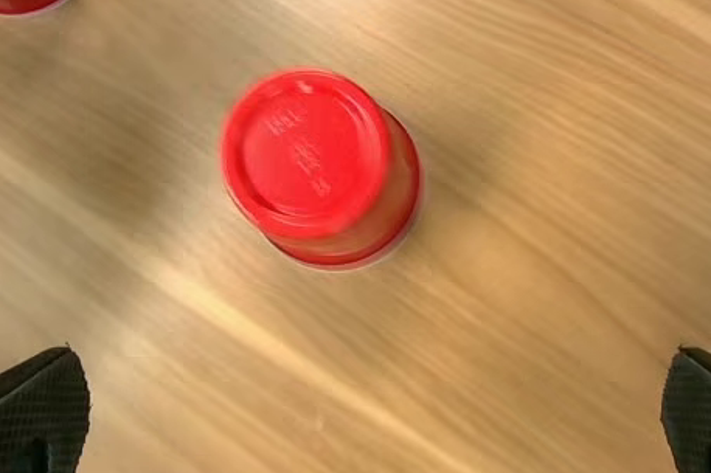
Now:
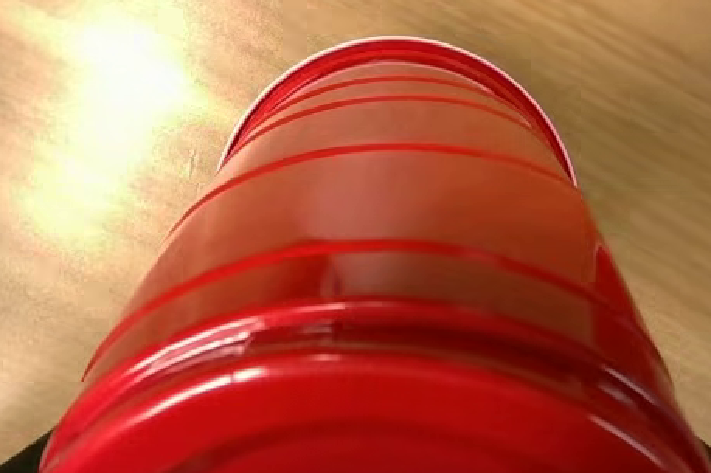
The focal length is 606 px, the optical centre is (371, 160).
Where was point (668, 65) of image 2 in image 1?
[608, 392]
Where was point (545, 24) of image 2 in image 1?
[537, 360]
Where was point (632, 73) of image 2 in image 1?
[587, 395]
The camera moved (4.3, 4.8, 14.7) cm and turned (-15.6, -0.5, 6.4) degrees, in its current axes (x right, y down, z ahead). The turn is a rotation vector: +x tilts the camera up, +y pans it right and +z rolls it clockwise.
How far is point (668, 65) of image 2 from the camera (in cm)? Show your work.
Match in image 1: (608, 392)
Lens distortion: small
With the camera's turn undone = (608, 392) rotated by (15.6, 0.5, -6.4) degrees = (615, 192)
Shift in y = 192 − 65 = 127 px
Pixels from centre = 192 − 160 = 32 px
Depth = (focal length × move down − pixels from centre × move ahead) / shift = (606 × 4.8 − 32 × 14.7) / 127 = (2908.8 − 470.4) / 127 = 2438.4 / 127 = 19.2 cm
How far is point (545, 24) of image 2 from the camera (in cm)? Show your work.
Match in image 1: (537, 360)
Lens distortion: small
With the camera's turn undone = (537, 360) rotated by (15.6, 0.5, -6.4) degrees = (546, 170)
Shift in y = 170 − 24 = 146 px
Pixels from centre = 170 − 160 = 10 px
Depth = (focal length × move down − pixels from centre × move ahead) / shift = (606 × 4.8 − 10 × 14.7) / 146 = (2908.8 − 147) / 146 = 2761.8 / 146 = 18.9 cm
